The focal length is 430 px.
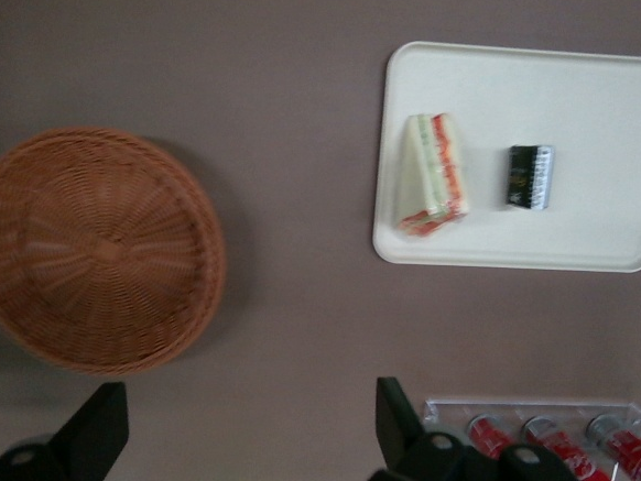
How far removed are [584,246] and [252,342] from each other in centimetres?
46.0

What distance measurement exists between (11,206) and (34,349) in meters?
0.173

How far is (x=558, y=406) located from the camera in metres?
0.621

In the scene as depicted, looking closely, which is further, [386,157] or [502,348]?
[502,348]

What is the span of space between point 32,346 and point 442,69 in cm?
59.4

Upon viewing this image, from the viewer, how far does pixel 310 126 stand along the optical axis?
51.7 cm

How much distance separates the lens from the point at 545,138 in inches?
21.01

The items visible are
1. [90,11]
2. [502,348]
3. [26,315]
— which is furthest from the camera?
[502,348]

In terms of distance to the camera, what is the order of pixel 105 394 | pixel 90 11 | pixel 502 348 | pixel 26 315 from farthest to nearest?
pixel 502 348 > pixel 26 315 > pixel 90 11 > pixel 105 394

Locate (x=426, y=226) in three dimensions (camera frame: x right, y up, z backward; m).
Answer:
(0.128, 0.017, -0.516)

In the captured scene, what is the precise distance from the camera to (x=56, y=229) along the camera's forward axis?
519 millimetres

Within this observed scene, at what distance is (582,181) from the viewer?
1.799 feet

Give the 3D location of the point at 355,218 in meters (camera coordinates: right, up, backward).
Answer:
(0.044, 0.028, -0.545)

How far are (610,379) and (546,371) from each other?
0.096 meters

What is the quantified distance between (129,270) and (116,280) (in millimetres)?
23

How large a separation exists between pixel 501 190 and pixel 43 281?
23.29 inches

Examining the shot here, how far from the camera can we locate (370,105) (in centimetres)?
51.5

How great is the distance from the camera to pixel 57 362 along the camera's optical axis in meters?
0.508

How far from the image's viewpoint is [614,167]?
546 millimetres

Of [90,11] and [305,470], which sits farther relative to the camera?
[305,470]

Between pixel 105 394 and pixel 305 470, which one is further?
pixel 305 470

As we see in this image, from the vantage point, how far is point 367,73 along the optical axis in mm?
507

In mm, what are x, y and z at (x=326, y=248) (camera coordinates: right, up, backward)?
(8, -10, -552)
